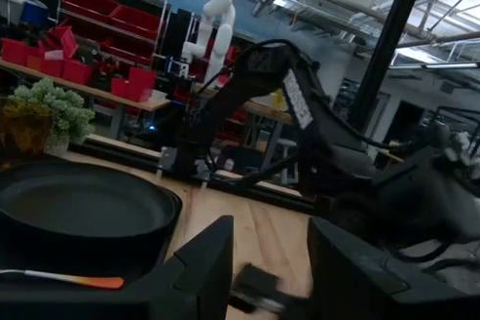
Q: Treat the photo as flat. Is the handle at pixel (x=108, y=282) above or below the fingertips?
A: The handle at pixel (x=108, y=282) appears below the fingertips in the photo.
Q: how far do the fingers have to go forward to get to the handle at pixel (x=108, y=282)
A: Close to 18.9 cm.
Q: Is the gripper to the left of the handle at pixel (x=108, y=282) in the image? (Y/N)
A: N.
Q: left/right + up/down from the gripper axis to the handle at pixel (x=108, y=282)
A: Move the gripper 16.3 cm left and 17.1 cm down.
